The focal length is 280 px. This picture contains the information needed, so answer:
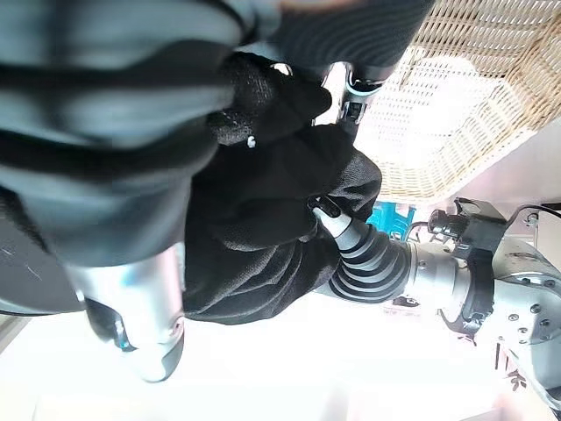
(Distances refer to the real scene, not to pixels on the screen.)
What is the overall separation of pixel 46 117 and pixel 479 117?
474mm

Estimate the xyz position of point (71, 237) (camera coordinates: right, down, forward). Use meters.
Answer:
(-0.045, 0.003, 0.064)

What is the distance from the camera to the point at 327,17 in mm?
66

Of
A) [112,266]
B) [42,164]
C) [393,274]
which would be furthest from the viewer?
[393,274]

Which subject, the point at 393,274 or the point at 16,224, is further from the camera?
the point at 393,274

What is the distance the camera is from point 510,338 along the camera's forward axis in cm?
19.4

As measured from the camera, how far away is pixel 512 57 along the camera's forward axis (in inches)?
12.09

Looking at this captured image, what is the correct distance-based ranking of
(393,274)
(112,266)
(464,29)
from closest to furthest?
1. (112,266)
2. (393,274)
3. (464,29)

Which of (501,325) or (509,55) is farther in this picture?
(509,55)

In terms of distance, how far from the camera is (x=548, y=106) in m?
0.287

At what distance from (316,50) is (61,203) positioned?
7.3 centimetres

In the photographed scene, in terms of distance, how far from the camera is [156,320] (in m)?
0.092

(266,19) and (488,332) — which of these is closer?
(266,19)

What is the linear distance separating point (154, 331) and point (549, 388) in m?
0.266

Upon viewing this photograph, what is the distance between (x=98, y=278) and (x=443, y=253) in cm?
21.7

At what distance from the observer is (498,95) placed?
0.344 meters

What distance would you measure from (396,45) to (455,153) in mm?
430

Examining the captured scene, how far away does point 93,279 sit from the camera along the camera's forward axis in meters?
0.074

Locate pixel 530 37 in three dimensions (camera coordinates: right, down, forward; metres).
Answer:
(0.279, -0.198, 0.286)

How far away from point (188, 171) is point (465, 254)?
0.216m

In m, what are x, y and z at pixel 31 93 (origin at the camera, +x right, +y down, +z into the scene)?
(-0.036, -0.020, 0.042)

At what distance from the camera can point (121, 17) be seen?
39mm

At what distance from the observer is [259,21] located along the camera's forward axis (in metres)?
0.059
